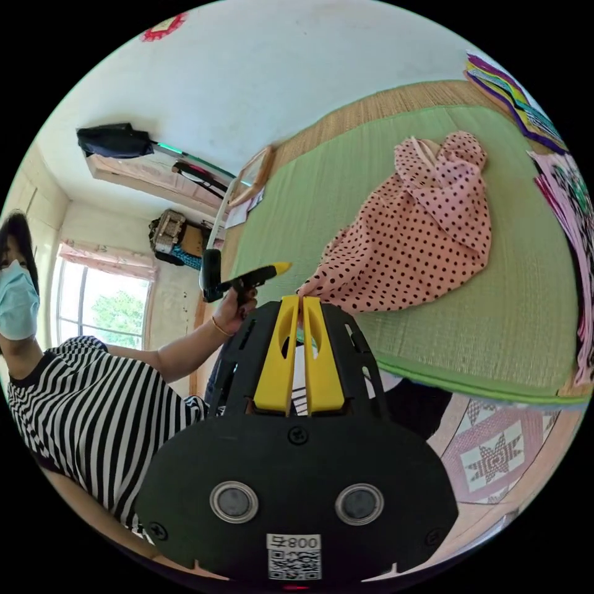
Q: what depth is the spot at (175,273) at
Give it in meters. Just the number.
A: 2.45
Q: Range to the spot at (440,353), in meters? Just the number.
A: 0.19
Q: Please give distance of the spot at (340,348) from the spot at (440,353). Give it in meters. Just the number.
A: 0.23
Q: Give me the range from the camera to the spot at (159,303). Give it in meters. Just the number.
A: 2.37
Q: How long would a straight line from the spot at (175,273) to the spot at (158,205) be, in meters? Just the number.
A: 1.18
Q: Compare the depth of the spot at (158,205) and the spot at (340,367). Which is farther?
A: spot at (158,205)
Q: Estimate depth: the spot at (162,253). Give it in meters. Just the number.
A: 2.06
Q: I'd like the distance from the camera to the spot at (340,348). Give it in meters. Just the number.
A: 0.08
